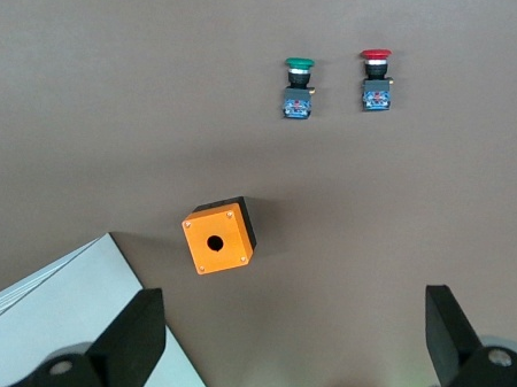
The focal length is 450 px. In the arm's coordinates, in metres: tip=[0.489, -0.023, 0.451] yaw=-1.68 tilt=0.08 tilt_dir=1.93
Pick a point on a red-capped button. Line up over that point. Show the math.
Red-capped button: pixel (373, 53)
Spot straight below the gripper: (336, 125)
Error right in the picture ~ 0.051 m
Error up in the picture ~ 0.097 m
Picture right, in the arm's axes = (cos(yaw), sin(yaw)) = (cos(-1.68), sin(-1.68)) = (-0.109, -0.994)
Picture up, in the arm's axes = (-sin(yaw), cos(yaw)) = (0.994, -0.109)
Move = error right * picture right + error up * picture up = 0.051 * (-0.109, -0.994) + 0.097 * (0.994, -0.109) = (0.091, -0.061) m
Target = tip + move = (0.489, -0.023) + (0.091, -0.061) = (0.580, -0.084) m
Distance to move = sqrt(0.091**2 + (-0.061)**2) = 0.110 m
Lined up before the move (within 0.02 m)? 0.110 >= 0.02, so no
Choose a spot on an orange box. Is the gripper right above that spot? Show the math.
Orange box: pixel (218, 229)
Spot straight below the gripper: (336, 125)
Error right in the picture ~ -0.154 m
Error up in the picture ~ -0.129 m
Picture right, in the arm's axes = (cos(yaw), sin(yaw)) = (cos(-1.68), sin(-1.68)) = (-0.109, -0.994)
Picture up, in the arm's axes = (-sin(yaw), cos(yaw)) = (0.994, -0.109)
Move = error right * picture right + error up * picture up = -0.154 * (-0.109, -0.994) + (-0.129) * (0.994, -0.109) = (-0.111, 0.167) m
Target = tip + move = (0.489, -0.023) + (-0.111, 0.167) = (0.378, 0.144) m
Distance to move = sqrt((-0.111)**2 + 0.167**2) = 0.201 m
Lined up (within 0.02 m)? 0.201 >= 0.02, so no
